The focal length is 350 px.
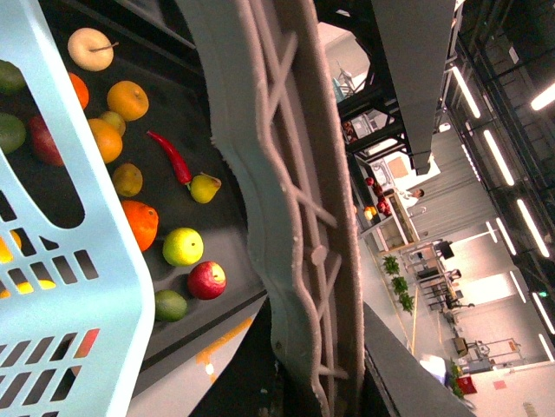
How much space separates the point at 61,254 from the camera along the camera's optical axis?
0.799ft

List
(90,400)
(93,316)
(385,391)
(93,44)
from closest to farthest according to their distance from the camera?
(385,391)
(90,400)
(93,316)
(93,44)

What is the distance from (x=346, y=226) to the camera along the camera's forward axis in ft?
0.215

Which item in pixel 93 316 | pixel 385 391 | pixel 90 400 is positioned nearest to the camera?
pixel 385 391

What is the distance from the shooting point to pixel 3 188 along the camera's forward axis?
22.7 centimetres

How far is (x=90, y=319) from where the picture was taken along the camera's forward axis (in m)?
0.233

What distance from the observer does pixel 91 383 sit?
7.62 inches

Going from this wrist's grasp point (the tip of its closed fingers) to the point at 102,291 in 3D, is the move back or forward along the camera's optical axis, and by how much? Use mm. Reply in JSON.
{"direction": "forward", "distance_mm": 138}

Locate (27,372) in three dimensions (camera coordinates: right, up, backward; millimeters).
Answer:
(-158, -101, -217)

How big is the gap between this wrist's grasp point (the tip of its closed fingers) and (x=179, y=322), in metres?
0.648

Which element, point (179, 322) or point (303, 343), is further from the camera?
point (179, 322)

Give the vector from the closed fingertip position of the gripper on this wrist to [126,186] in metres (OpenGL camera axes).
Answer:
(-0.294, 0.070, -0.550)

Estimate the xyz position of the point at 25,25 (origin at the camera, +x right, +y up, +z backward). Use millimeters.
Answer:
(-135, 100, -184)

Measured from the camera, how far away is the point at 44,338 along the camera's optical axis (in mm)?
233

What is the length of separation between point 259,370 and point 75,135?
198mm

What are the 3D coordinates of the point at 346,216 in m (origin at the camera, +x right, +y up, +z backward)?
(0.013, -0.001, -0.065)

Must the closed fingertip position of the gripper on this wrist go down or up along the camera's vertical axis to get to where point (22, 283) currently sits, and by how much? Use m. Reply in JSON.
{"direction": "down", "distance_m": 0.033}

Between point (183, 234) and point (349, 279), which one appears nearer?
point (349, 279)

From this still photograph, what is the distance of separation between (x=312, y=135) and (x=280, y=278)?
27 millimetres

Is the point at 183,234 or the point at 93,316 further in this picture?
the point at 183,234

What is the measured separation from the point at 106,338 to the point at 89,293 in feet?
0.133

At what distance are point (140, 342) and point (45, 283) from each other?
98 mm

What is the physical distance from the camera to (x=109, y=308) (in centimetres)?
23.3

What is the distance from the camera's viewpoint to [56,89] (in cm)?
19.8

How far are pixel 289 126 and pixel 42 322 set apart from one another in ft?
0.853

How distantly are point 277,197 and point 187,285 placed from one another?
2.383ft

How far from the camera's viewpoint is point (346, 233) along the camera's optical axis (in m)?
0.066
